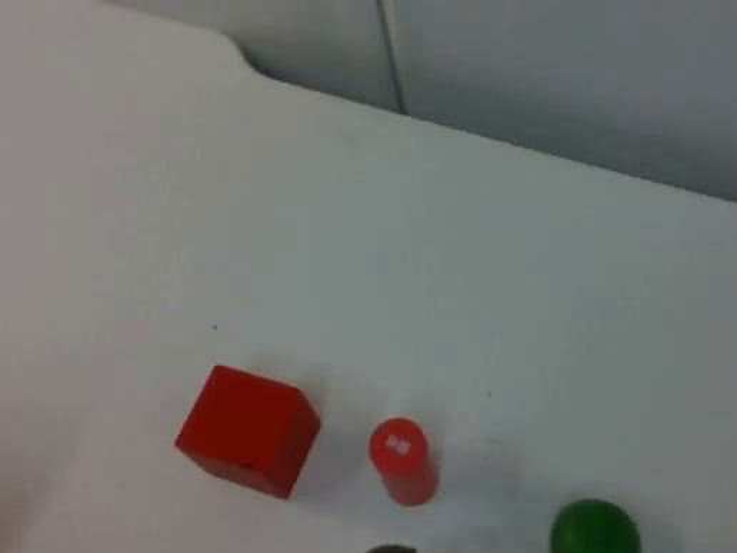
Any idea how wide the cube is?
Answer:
~6.4 centimetres.
